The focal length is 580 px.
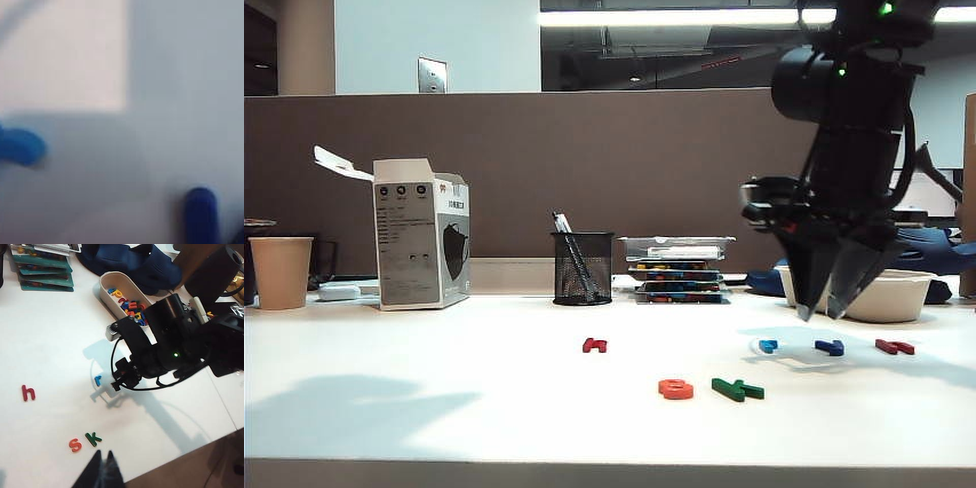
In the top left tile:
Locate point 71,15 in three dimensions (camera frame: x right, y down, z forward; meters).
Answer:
(-0.010, -0.022, 0.120)

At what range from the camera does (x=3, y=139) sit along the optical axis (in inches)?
4.88

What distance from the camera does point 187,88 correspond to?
0.12 metres

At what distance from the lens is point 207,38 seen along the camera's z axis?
11.7cm

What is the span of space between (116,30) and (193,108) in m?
0.02

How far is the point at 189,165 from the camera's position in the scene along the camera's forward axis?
0.12 meters

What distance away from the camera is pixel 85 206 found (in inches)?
5.14

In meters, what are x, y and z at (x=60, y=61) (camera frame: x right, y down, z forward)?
(-0.013, -0.013, 0.123)

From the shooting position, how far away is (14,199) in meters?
0.13

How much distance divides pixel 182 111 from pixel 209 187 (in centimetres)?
1.8

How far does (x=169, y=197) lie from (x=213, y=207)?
1.0 centimetres

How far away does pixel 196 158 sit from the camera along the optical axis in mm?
124

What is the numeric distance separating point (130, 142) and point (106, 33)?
0.02 meters

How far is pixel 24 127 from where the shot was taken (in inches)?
5.02

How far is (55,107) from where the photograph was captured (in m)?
0.13

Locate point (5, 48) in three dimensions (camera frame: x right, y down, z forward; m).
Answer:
(-0.024, -0.015, 0.124)
